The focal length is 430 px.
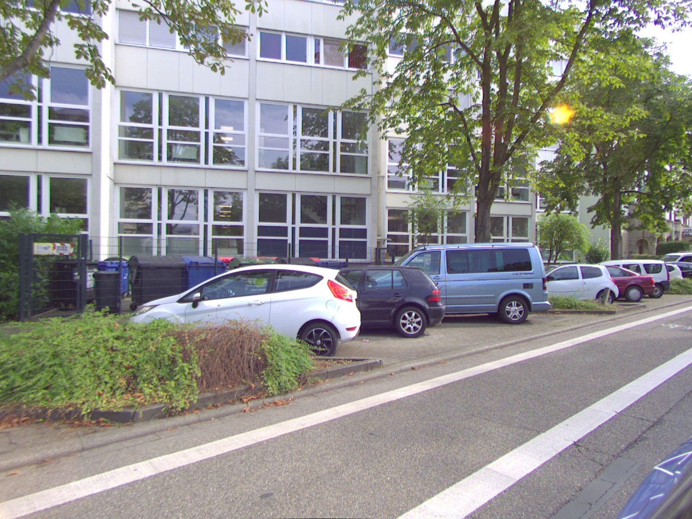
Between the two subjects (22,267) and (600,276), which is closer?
(22,267)

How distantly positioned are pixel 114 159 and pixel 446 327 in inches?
557

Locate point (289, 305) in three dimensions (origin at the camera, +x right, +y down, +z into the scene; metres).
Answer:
(-0.87, 0.68, 6.58)

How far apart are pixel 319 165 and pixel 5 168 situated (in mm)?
11491

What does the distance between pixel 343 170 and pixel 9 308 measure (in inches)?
596

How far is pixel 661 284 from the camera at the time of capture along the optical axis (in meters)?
19.4

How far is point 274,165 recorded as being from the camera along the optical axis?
22499 mm

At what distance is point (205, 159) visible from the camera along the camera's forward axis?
56.9ft

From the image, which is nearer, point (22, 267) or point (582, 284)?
point (22, 267)

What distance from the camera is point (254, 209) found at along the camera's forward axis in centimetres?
1783

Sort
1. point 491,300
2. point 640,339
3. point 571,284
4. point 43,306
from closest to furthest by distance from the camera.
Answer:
point 640,339 < point 491,300 < point 43,306 < point 571,284

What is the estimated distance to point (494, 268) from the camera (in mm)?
10849

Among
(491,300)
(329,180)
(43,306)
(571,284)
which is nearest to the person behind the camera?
(491,300)

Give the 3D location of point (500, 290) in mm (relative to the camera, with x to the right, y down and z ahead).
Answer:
(3760, 742, 10741)

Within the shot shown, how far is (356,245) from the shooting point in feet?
62.9

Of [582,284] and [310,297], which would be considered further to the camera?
[582,284]

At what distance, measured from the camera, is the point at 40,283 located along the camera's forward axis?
10310 mm

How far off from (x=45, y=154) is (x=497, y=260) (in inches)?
586

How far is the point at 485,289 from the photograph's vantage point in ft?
35.4

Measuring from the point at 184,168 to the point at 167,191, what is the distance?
2.62m

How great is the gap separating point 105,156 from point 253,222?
595 cm

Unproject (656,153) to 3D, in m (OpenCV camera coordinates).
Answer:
(14.92, -4.91, 21.45)

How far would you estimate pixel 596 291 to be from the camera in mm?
15347
